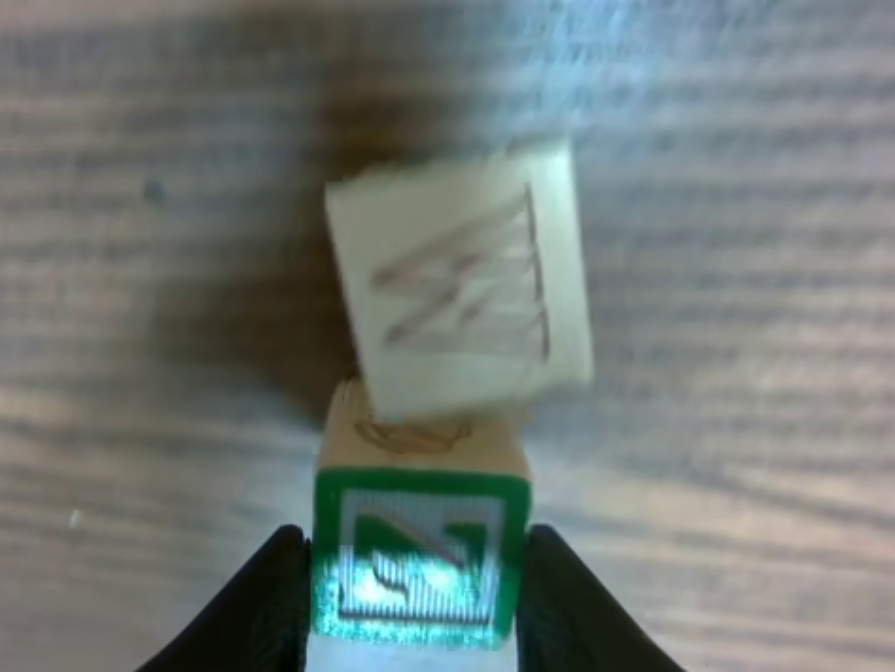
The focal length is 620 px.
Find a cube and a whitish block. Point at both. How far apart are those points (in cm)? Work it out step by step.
Cube: pixel (422, 483), depth ~ 8.4 cm
Whitish block: pixel (455, 233), depth ~ 7.3 cm
Gap across the image ~ 3.2 cm
Depth gap = 8.4 - 7.3 = 1.1 cm
Total distance = sqrt(gap across the image**2 + depth gap**2) = sqrt(3.2**2 + 1.1**2) = 3.4 cm
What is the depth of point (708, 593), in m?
0.125
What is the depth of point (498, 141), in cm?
9.8
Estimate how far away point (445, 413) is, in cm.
8.1
